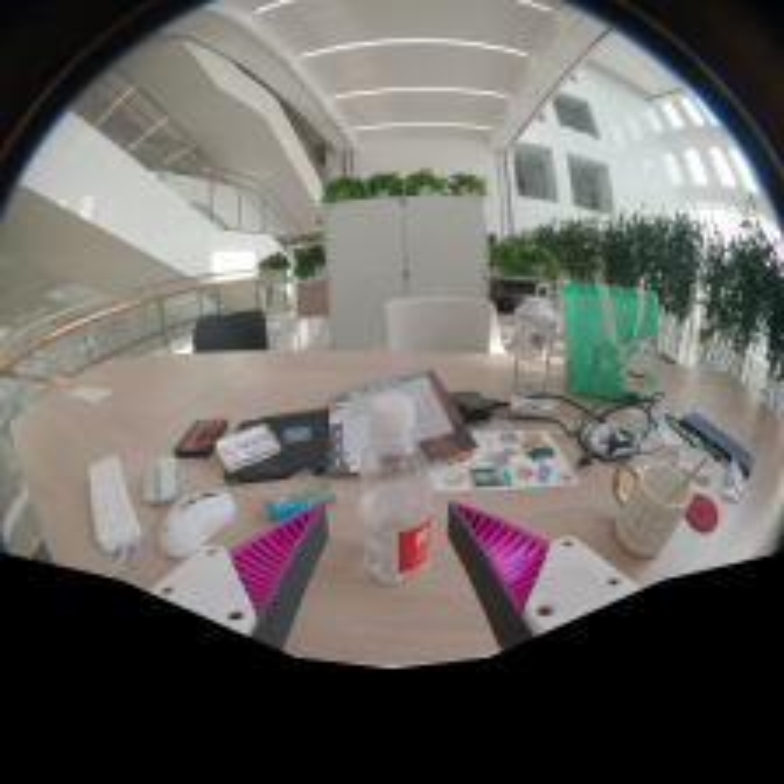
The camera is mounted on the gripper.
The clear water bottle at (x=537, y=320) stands 8in high.
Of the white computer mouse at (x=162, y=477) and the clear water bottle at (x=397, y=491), the white computer mouse is less tall.
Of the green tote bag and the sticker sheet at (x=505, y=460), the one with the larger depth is the green tote bag.
